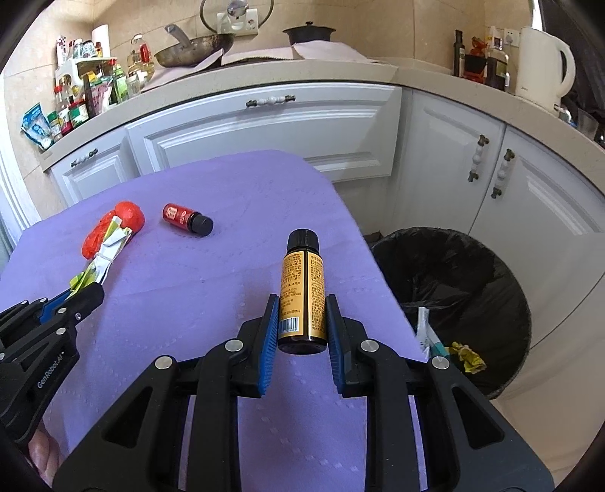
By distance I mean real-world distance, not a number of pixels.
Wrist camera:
<question>How far is point (369, 345) located from point (237, 182)?</question>
<answer>~289 millimeters.</answer>
<question>Not the pixel distance, the real one: how far is point (406, 74) from point (191, 245)?</question>
<answer>~706 millimeters.</answer>
<question>I need to know which of point (237, 182) and point (369, 345) is farther from the camera.</question>
<answer>Point (237, 182).</answer>
<question>How much distance separates the camera from point (406, 74)?</question>
<answer>~499 millimeters.</answer>
<question>For this image, determine the depth of point (176, 319).</question>
<answer>~157 millimeters.</answer>
<question>is point (456, 86) nearer to camera compared to point (392, 218)
Return a boolean.</question>
<answer>True</answer>
<question>How far are point (456, 86) and point (176, 319) from each other?</question>
<answer>~651 millimeters.</answer>
<question>If I'm looking through this camera, how far away is point (191, 245)?</question>
<answer>~220 millimeters.</answer>
